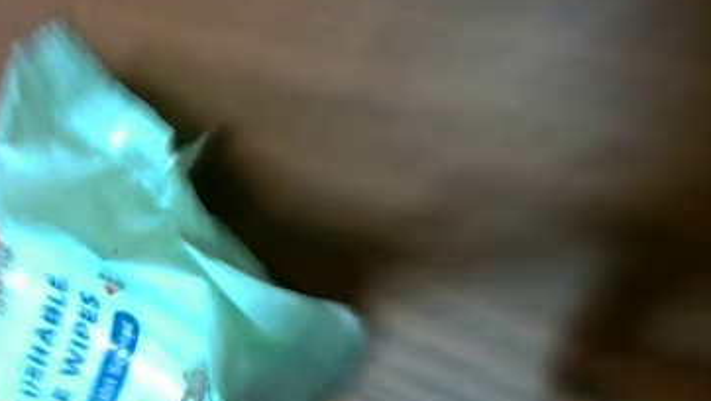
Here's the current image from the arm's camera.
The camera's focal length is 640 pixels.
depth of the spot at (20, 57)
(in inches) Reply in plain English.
5.1 in from the camera.
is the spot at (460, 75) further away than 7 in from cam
No.
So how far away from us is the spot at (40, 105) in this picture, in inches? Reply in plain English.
Close to 4.7 in.
